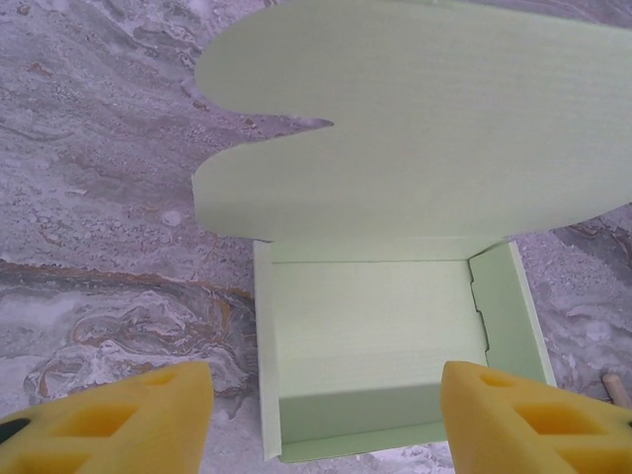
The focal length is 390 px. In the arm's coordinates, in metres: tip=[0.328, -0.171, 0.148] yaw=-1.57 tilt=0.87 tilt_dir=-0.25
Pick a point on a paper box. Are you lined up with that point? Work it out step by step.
Paper box: pixel (375, 316)
Where the gripper would land, going straight down: (271, 389)
Error right in the image ≈ 0.069 m
Error up in the image ≈ 0.043 m
Image right, in the arm's axes = (cos(yaw), sin(yaw)) = (cos(-1.57), sin(-1.57)) = (0.001, -1.000)
Image up, in the arm's axes = (-sin(yaw), cos(yaw)) = (1.000, 0.001)
Move = error right × image right + error up × image up = 0.069 × (0.001, -1.000) + 0.043 × (1.000, 0.001) = (0.043, -0.069) m
New position = tip + move = (0.328, -0.171) + (0.043, -0.069) = (0.371, -0.240) m
Distance to move = √(0.043² + (-0.069)²) = 0.081 m
Lined up (within 0.02 m)? 0.081 ≥ 0.02, so no
